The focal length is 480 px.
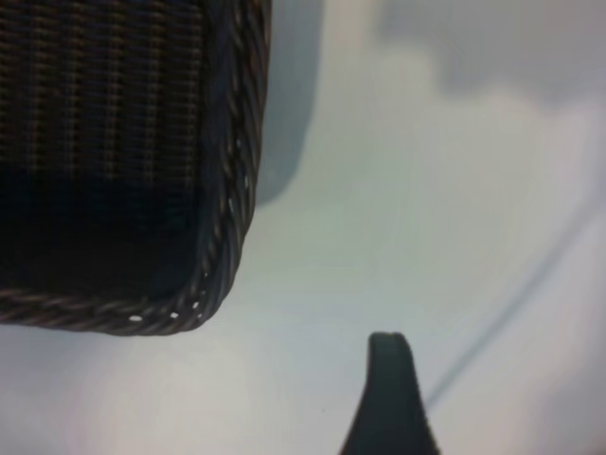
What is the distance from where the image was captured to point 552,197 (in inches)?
11.88

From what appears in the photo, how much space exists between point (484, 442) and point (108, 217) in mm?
266

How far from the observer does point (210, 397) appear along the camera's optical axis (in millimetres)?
309

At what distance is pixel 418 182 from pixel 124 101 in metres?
0.178

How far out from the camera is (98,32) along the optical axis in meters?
0.267

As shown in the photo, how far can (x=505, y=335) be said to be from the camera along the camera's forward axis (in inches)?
12.03

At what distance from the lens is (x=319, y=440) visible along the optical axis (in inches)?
12.13

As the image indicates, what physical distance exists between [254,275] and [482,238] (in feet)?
0.473

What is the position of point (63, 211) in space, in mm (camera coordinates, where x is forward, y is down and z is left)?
(277, -3, 137)

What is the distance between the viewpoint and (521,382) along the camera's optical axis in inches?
12.07

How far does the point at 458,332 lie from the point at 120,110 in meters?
0.241

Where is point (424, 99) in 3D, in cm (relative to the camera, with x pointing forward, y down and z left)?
(29.7, -7.2, -7.2)

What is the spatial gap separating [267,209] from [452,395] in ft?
0.538

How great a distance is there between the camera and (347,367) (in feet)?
1.009

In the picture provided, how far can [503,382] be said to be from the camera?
1.006 ft

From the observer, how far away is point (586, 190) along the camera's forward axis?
30.2cm

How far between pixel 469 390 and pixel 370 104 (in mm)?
188

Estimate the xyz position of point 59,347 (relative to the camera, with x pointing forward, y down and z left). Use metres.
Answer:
(0.304, 0.081, 0.153)
